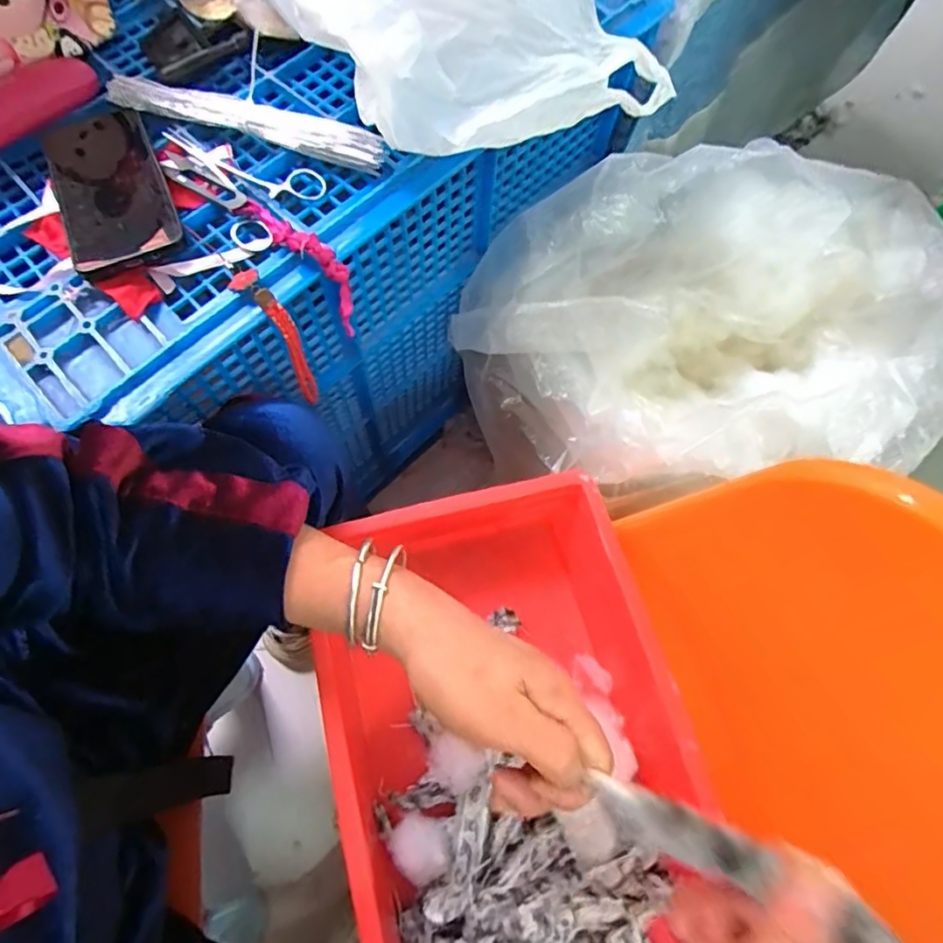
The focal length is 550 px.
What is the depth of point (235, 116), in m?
0.440
